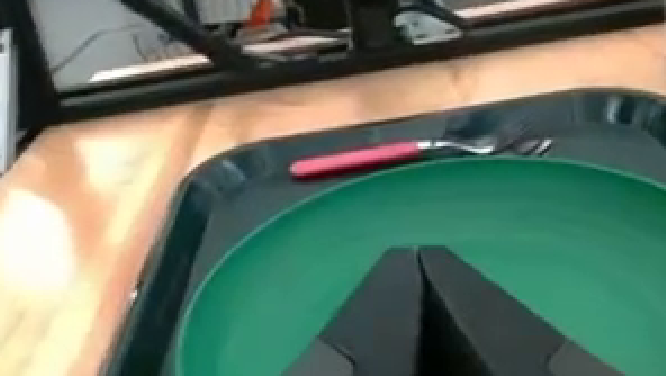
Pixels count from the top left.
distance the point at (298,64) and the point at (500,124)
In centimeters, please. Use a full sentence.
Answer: The direct distance between the point at (298,64) and the point at (500,124) works out to 26.1 cm.
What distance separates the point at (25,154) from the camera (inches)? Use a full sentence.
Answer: In camera coordinates, the point at (25,154) has a depth of 27.1 in.
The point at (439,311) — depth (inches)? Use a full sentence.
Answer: From the lens, the point at (439,311) is about 3.4 in away.
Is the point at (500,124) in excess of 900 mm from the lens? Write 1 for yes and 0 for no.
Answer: 0
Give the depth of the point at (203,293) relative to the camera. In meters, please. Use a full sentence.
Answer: The camera sees the point at (203,293) at a depth of 0.348 m.
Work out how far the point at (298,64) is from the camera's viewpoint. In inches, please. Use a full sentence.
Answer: The point at (298,64) is at a depth of 28.5 in.
